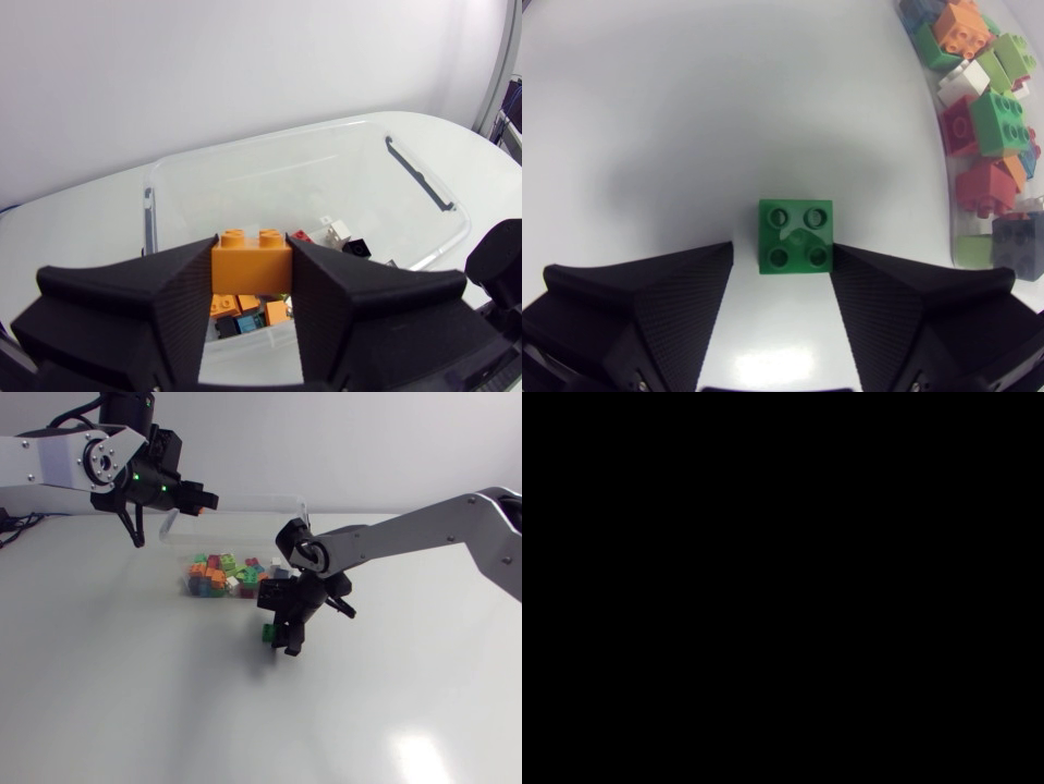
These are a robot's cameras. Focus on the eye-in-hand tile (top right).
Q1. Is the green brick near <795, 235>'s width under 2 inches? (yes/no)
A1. yes

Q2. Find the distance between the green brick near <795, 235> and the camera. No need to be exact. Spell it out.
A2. four inches

